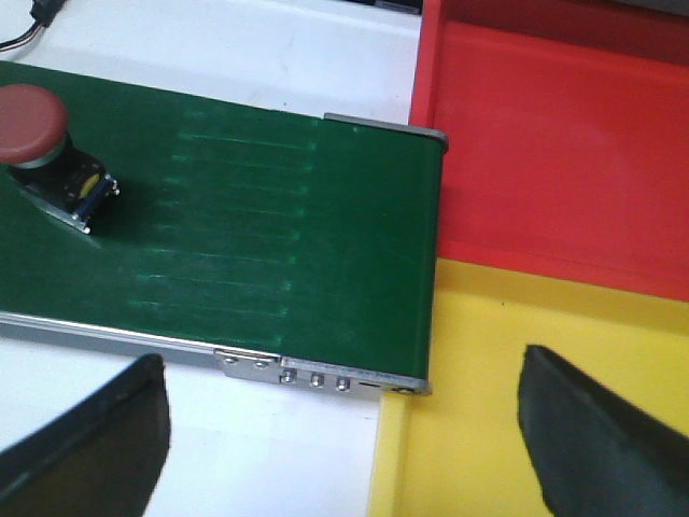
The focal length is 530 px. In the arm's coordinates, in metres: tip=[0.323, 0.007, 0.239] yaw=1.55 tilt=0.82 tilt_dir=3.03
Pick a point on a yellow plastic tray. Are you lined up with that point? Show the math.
Yellow plastic tray: pixel (450, 452)
Spot straight below the gripper: (318, 466)
Offset right in the image: about 0.080 m
Offset up in the image: about 0.008 m
Image right, in the arm's axes = (cos(yaw), sin(yaw)) = (cos(1.55), sin(1.55)) = (0.021, 1.000)
Image up, in the arm's axes = (-sin(yaw), cos(yaw)) = (-1.000, 0.021)
Move = offset right * image right + offset up * image up = 0.080 * (0.021, 1.000) + 0.008 * (-1.000, 0.021) = (-0.006, 0.080) m
Target = tip + move = (0.323, 0.007) + (-0.006, 0.080) = (0.317, 0.087) m
Length of the move = sqrt((-0.006)^2 + 0.080^2) = 0.080 m
Lined up (within 0.02 m)? 0.080 >= 0.02, so no
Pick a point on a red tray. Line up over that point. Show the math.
Red tray: pixel (558, 97)
Spot straight below the gripper: (318, 466)
Offset right in the image: about 0.195 m
Offset up in the image: about 0.280 m
Image right, in the arm's axes = (cos(yaw), sin(yaw)) = (cos(1.55), sin(1.55)) = (0.021, 1.000)
Image up, in the arm's axes = (-sin(yaw), cos(yaw)) = (-1.000, 0.021)
Move = offset right * image right + offset up * image up = 0.195 * (0.021, 1.000) + 0.280 * (-1.000, 0.021) = (-0.276, 0.201) m
Target = tip + move = (0.323, 0.007) + (-0.276, 0.201) = (0.047, 0.208) m
Length of the move = sqrt((-0.276)^2 + 0.201^2) = 0.341 m
Lined up to begin with (within 0.02 m)? 0.341 >= 0.02, so no
